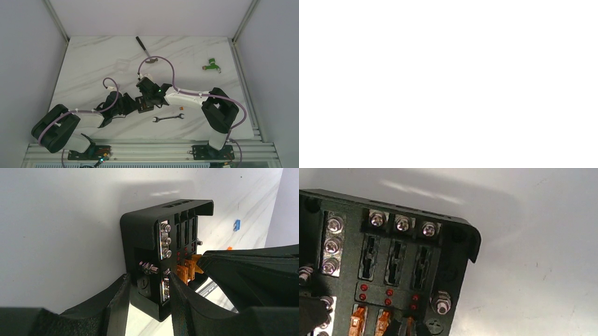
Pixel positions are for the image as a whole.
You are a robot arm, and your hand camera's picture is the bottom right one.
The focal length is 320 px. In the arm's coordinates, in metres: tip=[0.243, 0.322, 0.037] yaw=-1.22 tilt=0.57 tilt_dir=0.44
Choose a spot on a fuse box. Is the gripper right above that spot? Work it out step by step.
Fuse box: at (383, 281)
Going straight down, the gripper lands at: (407, 301)
Offset right in the image ≈ -0.009 m
Offset up in the image ≈ 0.019 m
Image right, in the arm's axes = (cos(yaw), sin(yaw)) = (cos(-1.22), sin(-1.22)) = (0.344, -0.939)
Image up, in the arm's axes = (-sin(yaw), cos(yaw)) = (0.939, 0.344)
Move = offset right × image right + offset up × image up = -0.009 × (0.344, -0.939) + 0.019 × (0.939, 0.344) = (0.015, 0.015) m
Target = tip + move = (0.243, 0.322) + (0.015, 0.015) = (0.258, 0.337) m
Distance to move = √(0.015² + 0.015²) = 0.021 m
Lined up (within 0.02 m)? 0.021 ≥ 0.02, so no
